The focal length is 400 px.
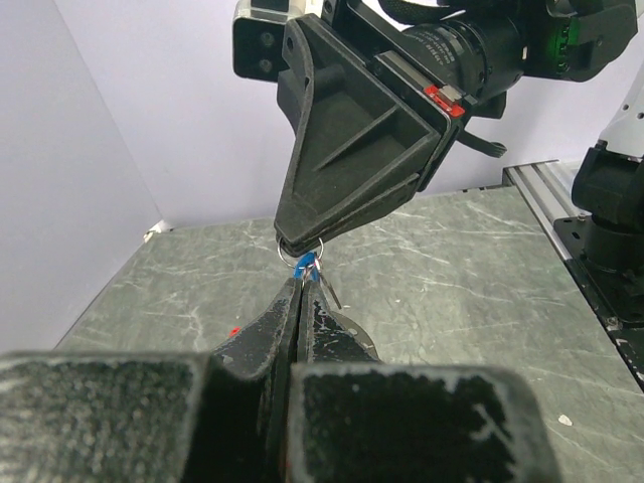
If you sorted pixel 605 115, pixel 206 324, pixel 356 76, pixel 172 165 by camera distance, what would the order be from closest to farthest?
pixel 356 76
pixel 206 324
pixel 605 115
pixel 172 165

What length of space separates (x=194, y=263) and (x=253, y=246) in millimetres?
106

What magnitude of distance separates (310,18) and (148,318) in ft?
1.70

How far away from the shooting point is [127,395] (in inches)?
1.28

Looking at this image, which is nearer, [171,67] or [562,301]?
[562,301]

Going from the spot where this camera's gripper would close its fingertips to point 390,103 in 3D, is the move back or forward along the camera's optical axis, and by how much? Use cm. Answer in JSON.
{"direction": "forward", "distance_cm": 2.7}

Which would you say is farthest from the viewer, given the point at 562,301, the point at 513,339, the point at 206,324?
the point at 206,324

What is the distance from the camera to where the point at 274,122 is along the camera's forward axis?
72.1cm

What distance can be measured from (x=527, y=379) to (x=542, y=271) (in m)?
0.17

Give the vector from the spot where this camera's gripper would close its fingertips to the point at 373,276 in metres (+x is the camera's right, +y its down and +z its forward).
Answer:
(0.073, 0.027, 0.408)

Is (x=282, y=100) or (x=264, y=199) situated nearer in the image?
(x=282, y=100)

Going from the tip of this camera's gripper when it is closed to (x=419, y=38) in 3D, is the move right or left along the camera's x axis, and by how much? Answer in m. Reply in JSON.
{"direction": "right", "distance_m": 0.050}

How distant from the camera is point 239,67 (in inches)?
9.99

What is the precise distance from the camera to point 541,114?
2.173ft

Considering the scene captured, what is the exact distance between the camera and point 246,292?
0.59m

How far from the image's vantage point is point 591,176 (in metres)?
0.41

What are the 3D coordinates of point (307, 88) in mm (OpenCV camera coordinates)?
(-6, -72, 181)

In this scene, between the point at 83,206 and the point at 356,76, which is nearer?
the point at 356,76

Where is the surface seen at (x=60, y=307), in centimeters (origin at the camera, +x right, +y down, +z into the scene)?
(-41.0, 10.0, 61.5)

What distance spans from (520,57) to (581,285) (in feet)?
1.08

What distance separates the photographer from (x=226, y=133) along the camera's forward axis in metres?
0.74

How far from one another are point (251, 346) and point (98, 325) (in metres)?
0.62

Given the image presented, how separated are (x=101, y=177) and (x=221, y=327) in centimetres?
40.0

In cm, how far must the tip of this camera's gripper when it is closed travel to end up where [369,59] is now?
12.2

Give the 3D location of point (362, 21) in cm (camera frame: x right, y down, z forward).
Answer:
(2.0, -10.8, 19.0)

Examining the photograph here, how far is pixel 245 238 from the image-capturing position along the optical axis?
0.72 metres

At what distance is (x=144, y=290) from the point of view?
0.65 m
